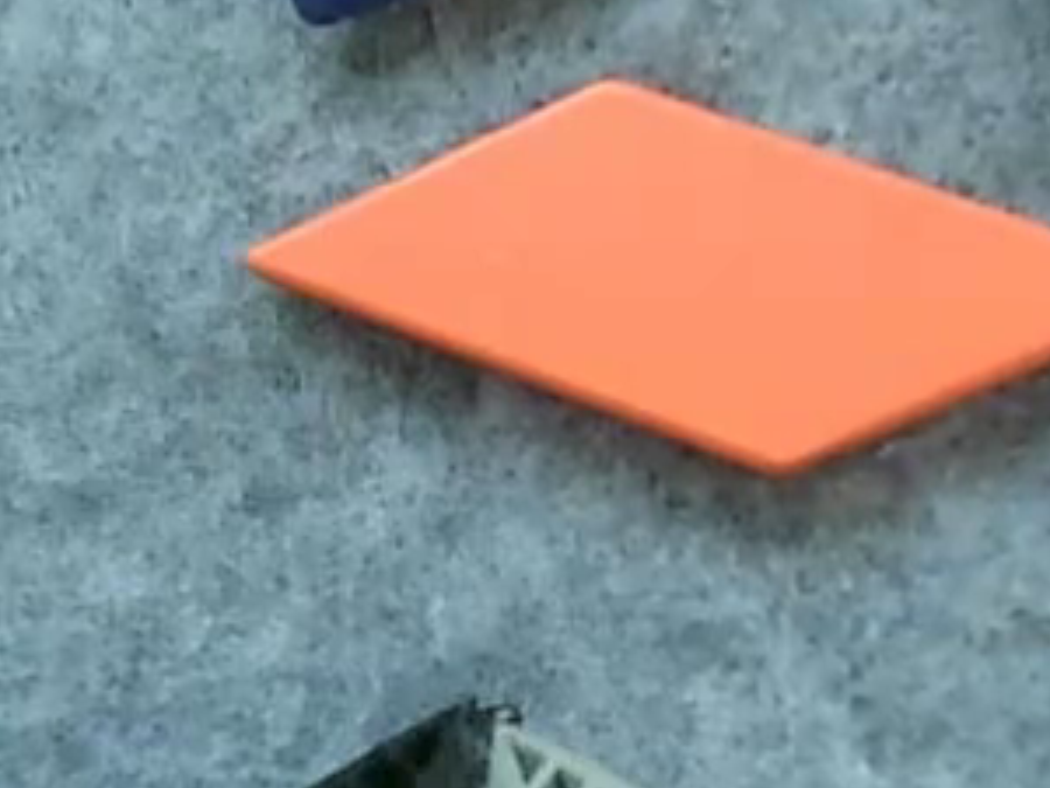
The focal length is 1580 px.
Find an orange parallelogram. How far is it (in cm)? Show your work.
Location: (663, 260)
Edge pixels: (663, 432), (766, 131)
Apparent size = sqrt((766 - 663)^2 + (432 - 131)^2) = 318 px
Real size ≈ 2.5 cm
Distance = focal length * real size / apparent size = 1580 * 2.5 / 318 = 12.4 cm
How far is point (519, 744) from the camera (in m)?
0.12
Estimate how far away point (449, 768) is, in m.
0.12
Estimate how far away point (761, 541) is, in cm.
13.1
